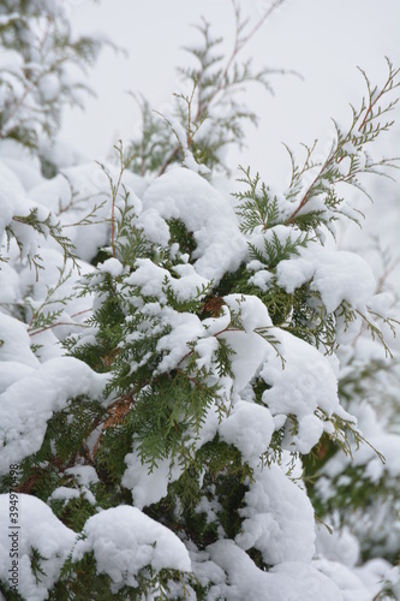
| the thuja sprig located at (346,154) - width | 87 mm |
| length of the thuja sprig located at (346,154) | 200 mm |
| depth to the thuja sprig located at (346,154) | 860 mm |
